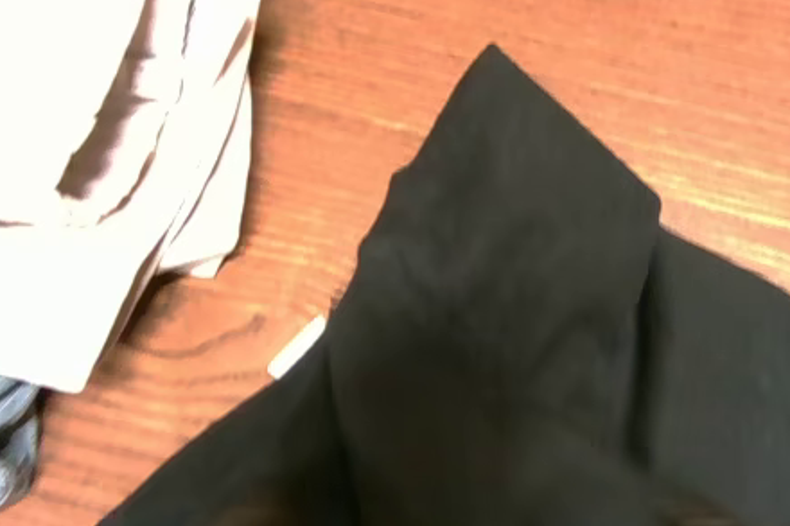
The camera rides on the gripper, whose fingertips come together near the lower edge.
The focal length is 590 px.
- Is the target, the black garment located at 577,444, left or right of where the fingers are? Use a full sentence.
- To line up with the black garment located at 577,444, the gripper must shift right.
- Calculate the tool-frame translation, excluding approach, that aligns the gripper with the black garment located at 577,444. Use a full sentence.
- Aligning the claw with the black garment located at 577,444 in gripper coordinates takes 3.6 cm right and 6.3 cm down.
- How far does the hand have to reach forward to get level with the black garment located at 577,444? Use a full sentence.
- Ignoring sideways offset, the black garment located at 577,444 is ahead of the fingertips along the gripper's pointing direction by 9.7 cm.
